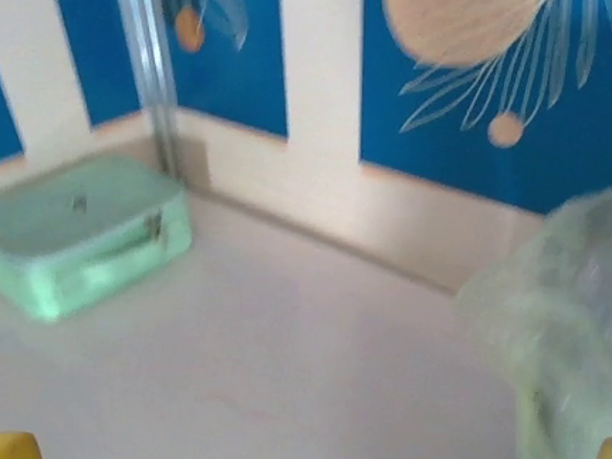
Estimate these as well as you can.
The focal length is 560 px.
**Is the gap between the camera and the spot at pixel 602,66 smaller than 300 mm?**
No

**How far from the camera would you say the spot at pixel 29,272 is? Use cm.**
64.5

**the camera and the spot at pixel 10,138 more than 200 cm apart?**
No

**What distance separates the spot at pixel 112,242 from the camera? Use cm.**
70.4

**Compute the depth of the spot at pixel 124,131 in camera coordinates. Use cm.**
93.9

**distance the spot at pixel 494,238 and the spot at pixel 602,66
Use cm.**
22.4

